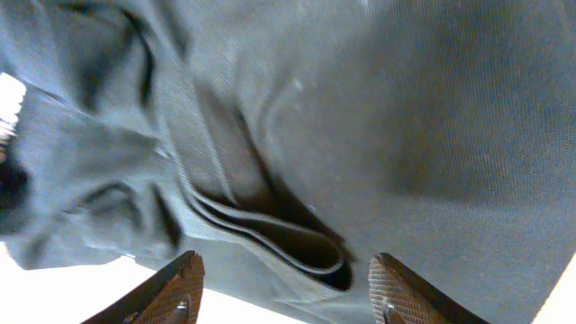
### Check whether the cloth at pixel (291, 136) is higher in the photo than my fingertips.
Yes.

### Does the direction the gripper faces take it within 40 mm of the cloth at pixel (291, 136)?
yes

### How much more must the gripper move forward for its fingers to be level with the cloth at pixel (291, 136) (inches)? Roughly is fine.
Looks like 2 in.

